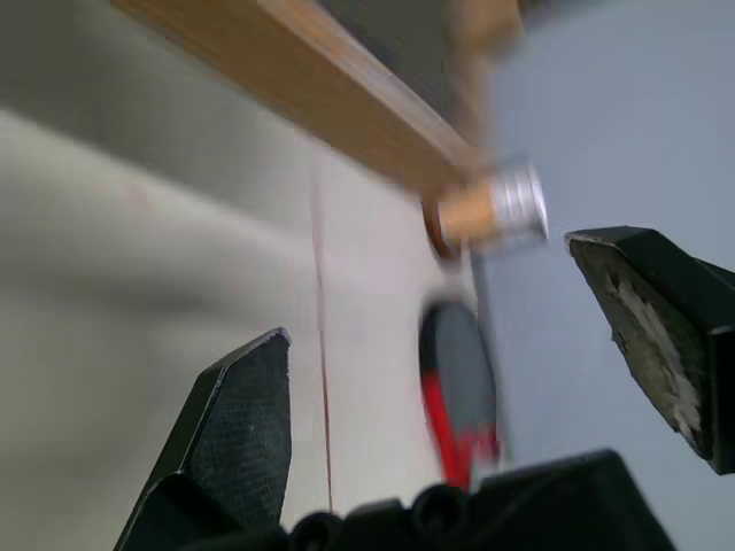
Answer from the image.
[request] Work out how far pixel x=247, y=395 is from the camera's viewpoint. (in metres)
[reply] 0.09 metres.
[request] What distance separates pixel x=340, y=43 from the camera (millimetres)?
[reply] 84 millimetres.
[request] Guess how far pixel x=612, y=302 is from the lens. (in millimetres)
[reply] 88 millimetres.
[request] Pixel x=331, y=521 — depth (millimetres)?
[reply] 63 millimetres.
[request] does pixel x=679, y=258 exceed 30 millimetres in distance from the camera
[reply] Yes.
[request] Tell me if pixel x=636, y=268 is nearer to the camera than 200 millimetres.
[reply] Yes.
